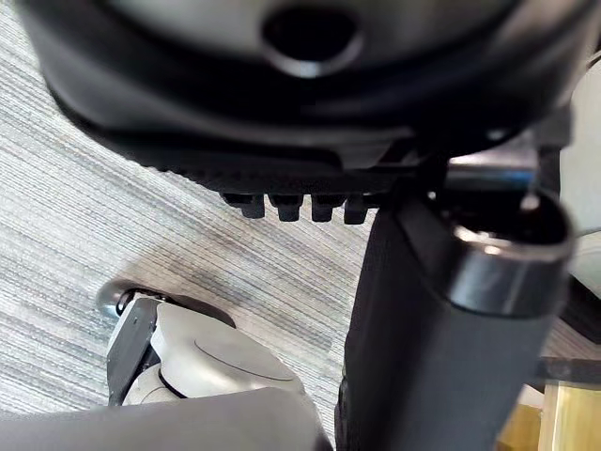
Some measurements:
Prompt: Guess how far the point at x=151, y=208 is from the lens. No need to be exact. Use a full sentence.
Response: From the lens, the point at x=151, y=208 is about 17 inches away.

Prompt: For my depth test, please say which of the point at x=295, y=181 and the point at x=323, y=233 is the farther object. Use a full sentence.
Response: Between the point at x=295, y=181 and the point at x=323, y=233, the more distant from the lens is the point at x=323, y=233.

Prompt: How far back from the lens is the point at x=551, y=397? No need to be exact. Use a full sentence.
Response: Looking through the camera, the point at x=551, y=397 is about 11 inches away.

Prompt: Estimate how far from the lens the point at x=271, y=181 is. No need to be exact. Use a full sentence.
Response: The photo places the point at x=271, y=181 at a depth of 3 inches.

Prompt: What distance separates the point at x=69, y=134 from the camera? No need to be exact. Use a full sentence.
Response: From the lens, the point at x=69, y=134 is about 16 inches away.

